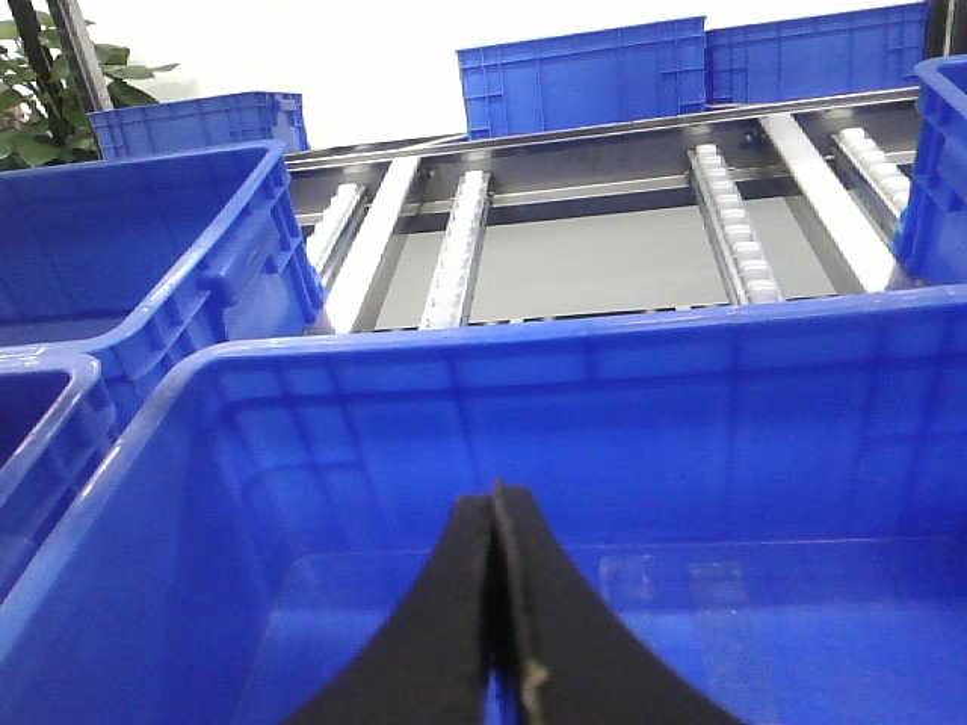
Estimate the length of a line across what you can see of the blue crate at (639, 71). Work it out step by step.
Actual size ≈ 42.5 cm
Edge pixels: (465, 96), (703, 63)
Size in the image = √((703 - 465)² + (96 - 63)²) = 240 px
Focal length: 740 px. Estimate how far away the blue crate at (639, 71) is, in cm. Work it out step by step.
Distance from the camera = focal length × actual size / size in the image = 740 × 42.5 / 240 = 131.0 cm
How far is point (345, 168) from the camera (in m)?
1.04
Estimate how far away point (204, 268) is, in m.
0.51
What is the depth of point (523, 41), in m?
1.33
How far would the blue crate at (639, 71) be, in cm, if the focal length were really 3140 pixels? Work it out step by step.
Distance from the camera = focal length × actual size / size in the image = 3140 × 42.5 / 240 = 556.0 cm
